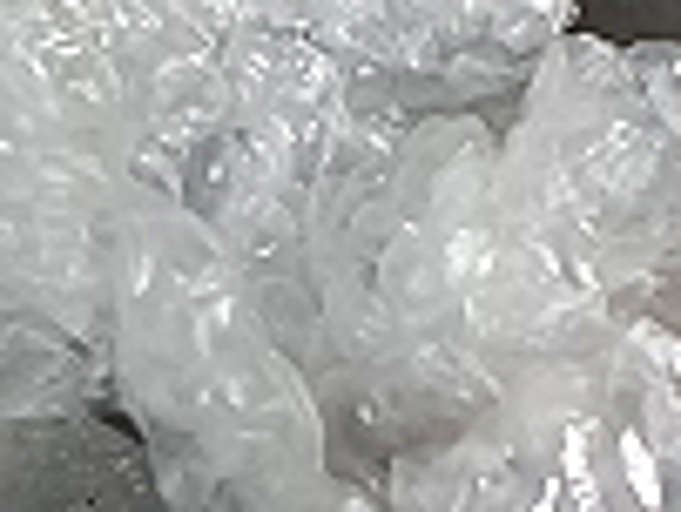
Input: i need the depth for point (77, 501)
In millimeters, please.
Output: 290 millimeters
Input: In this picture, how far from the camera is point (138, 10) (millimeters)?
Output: 138 millimeters
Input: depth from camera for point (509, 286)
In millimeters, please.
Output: 123 millimeters
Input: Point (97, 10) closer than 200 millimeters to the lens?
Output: yes
